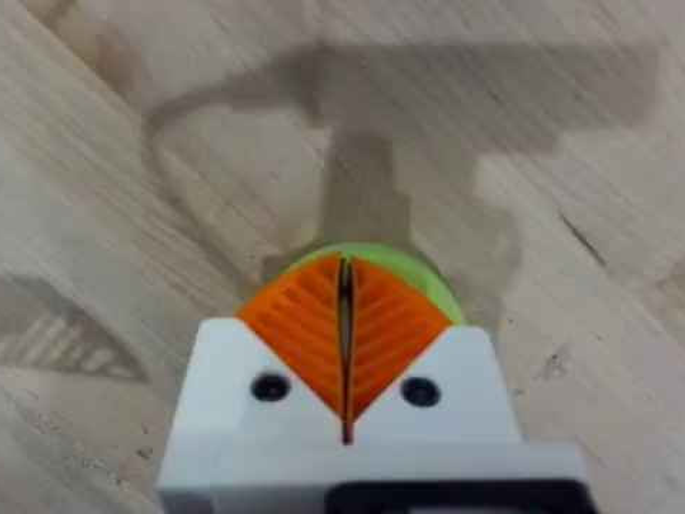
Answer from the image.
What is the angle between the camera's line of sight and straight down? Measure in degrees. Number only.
16
